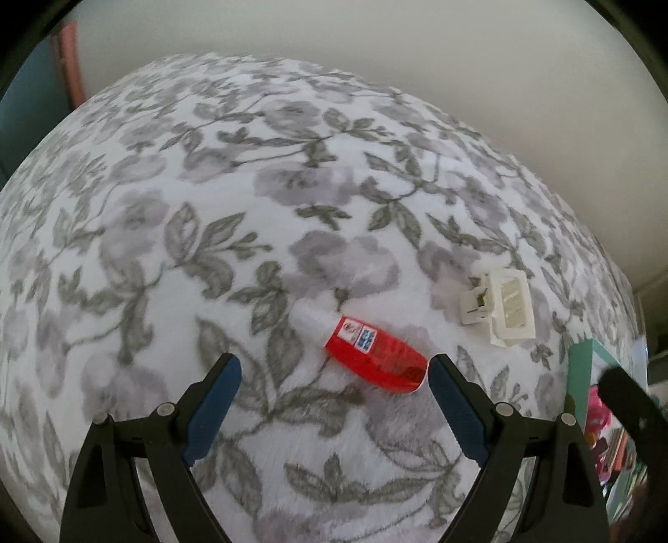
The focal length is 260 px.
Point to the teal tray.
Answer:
(578, 355)

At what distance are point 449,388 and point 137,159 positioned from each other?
0.292 m

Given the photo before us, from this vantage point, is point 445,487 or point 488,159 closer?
point 445,487

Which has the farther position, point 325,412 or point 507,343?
point 507,343

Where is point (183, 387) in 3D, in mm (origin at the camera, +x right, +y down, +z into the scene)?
(-79, 53, 111)

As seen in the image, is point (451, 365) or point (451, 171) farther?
point (451, 171)

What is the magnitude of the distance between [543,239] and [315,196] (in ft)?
0.829

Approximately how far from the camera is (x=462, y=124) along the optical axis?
29.4 centimetres

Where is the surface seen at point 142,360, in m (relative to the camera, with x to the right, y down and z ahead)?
(-0.106, 0.041, 0.111)

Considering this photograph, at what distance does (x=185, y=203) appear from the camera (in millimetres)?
156

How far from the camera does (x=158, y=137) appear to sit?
0.184 m

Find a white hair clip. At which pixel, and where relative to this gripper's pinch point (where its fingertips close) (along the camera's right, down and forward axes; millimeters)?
[499, 307], offset (110, -22, 13)

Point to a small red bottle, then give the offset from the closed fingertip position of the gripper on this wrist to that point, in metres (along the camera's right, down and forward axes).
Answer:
(373,355), offset (0.020, -0.002, -0.012)

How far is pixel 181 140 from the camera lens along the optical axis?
0.606 feet

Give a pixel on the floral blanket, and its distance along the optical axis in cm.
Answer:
(175, 138), 18.5 cm

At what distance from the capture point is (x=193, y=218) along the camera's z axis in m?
0.152

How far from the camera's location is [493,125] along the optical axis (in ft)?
0.971

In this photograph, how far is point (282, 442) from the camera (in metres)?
0.110

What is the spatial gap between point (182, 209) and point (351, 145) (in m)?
0.156

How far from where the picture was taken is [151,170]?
164 mm

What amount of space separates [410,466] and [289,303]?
0.117m
